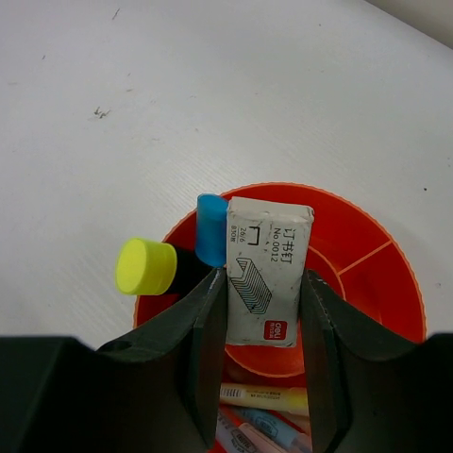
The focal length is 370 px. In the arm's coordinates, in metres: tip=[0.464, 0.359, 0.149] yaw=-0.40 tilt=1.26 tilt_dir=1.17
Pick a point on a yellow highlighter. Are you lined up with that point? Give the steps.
Yellow highlighter: at (273, 398)
Where the gripper would land, going straight down: (263, 276)
Gap right in the image ~ 0.003 m
Gap up in the image ~ -0.046 m
Image right, in the arm's axes = (cos(yaw), sin(yaw)) = (cos(-0.40), sin(-0.40)) = (0.921, -0.389)
Image up, in the arm's axes = (-sin(yaw), cos(yaw)) = (0.389, 0.921)
Move = gap right * image right + gap up * image up = 0.003 * (0.921, -0.389) + (-0.046) * (0.389, 0.921) = (-0.015, -0.044) m
New position = tip + move = (0.464, 0.359) + (-0.015, -0.044) = (0.449, 0.315) m
Length of the move = sqrt((-0.015)**2 + (-0.044)**2) = 0.046 m
Lined up (within 0.02 m)? 0.046 >= 0.02, so no
